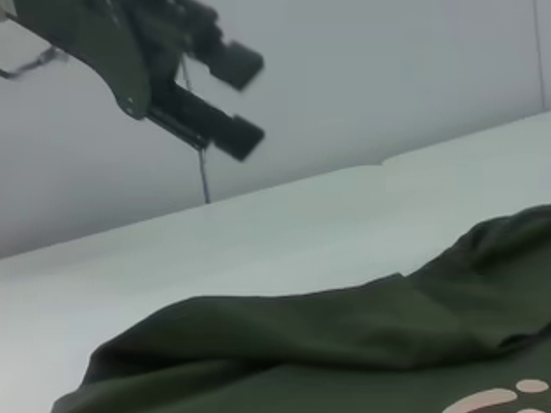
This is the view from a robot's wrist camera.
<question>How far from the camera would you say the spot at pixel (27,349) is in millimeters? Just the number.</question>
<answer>630</answer>
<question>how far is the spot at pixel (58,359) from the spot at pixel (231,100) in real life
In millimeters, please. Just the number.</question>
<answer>388</answer>
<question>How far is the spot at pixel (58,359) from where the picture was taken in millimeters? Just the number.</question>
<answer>606</answer>
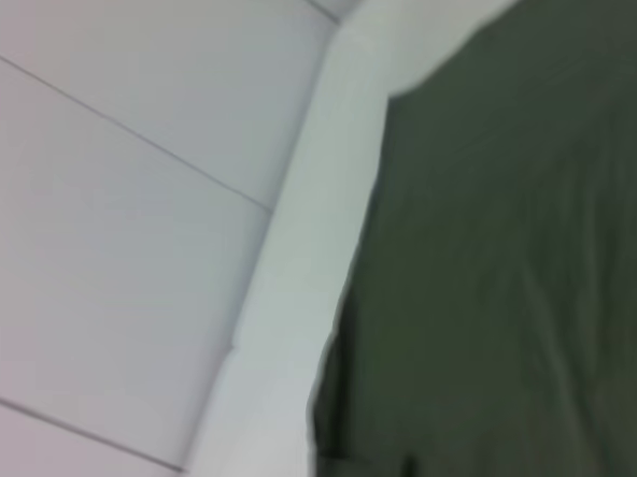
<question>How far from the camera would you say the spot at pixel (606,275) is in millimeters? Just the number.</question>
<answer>346</answer>
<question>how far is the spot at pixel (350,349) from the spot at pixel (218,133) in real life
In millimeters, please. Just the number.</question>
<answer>516</answer>
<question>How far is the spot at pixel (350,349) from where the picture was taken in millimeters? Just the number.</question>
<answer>547</answer>
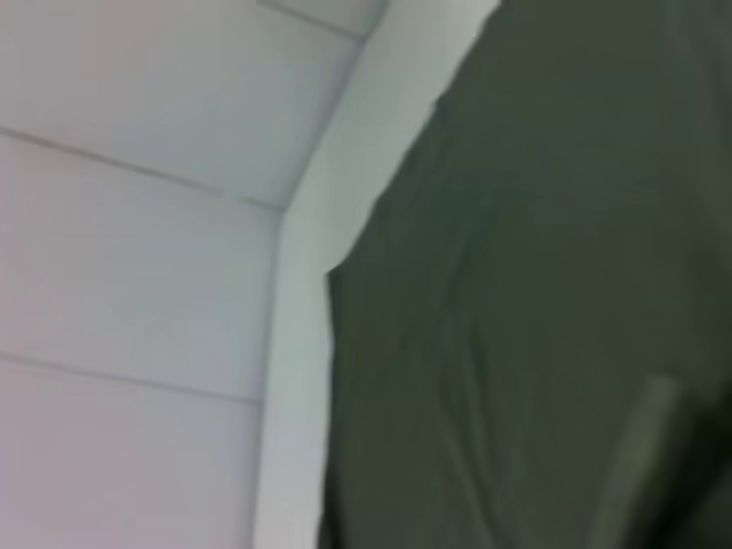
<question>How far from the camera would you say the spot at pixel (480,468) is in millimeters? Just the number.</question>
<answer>409</answer>
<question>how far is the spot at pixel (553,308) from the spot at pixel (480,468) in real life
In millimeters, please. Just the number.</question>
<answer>106</answer>
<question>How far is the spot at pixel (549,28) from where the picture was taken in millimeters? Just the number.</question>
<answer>457</answer>
